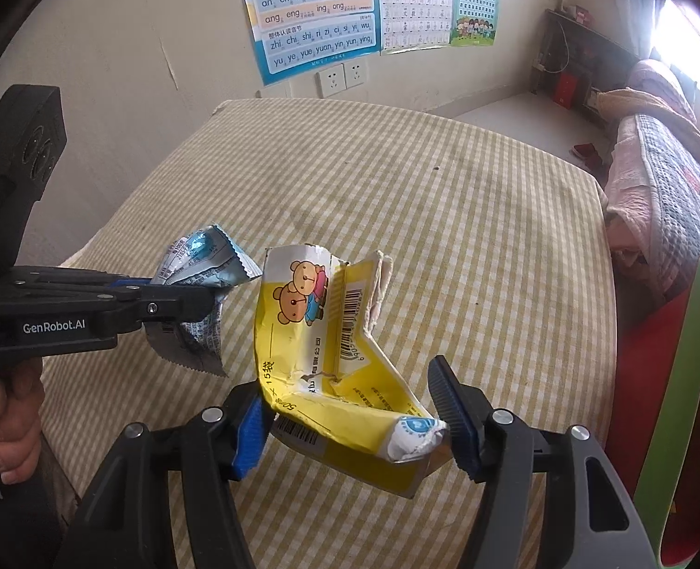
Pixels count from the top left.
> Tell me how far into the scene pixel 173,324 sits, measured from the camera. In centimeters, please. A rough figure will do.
~13 centimeters
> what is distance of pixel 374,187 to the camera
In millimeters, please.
~234 millimeters
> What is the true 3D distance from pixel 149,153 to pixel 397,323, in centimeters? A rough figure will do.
~64 centimeters
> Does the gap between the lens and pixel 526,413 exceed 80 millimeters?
yes
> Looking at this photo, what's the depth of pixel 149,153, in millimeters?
~467 millimeters
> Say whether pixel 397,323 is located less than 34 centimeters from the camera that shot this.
yes
